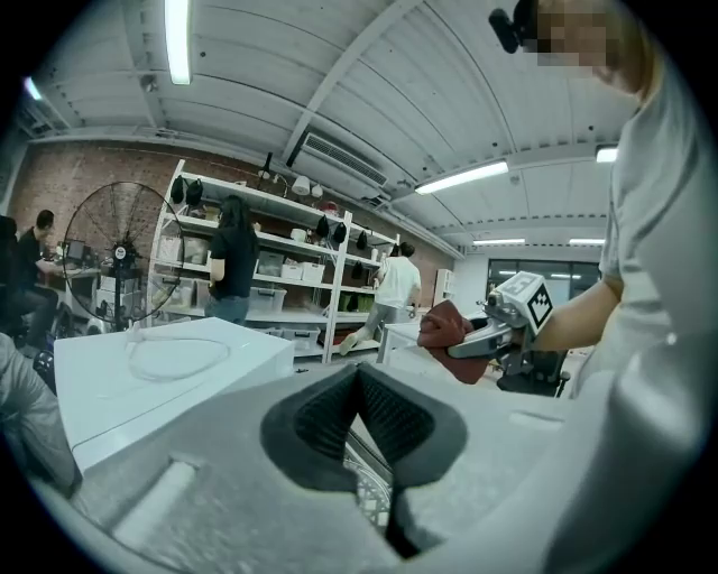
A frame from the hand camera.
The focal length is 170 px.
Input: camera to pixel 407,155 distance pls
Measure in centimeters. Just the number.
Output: 187
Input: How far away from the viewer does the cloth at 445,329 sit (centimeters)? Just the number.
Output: 22
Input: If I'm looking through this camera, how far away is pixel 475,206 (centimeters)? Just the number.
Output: 269
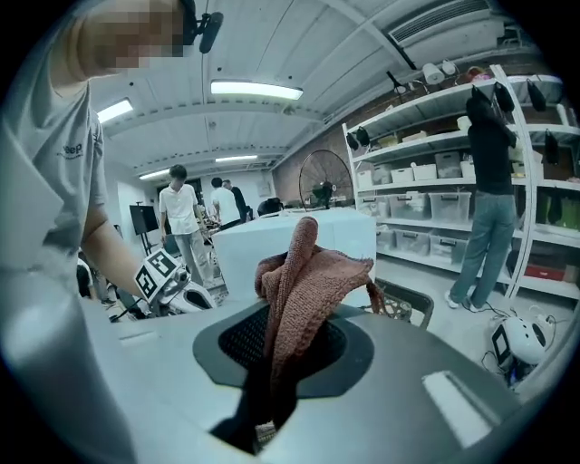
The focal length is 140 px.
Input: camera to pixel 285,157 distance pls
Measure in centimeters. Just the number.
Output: 422
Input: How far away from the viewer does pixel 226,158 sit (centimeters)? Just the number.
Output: 333
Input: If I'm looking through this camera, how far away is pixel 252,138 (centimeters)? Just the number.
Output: 318
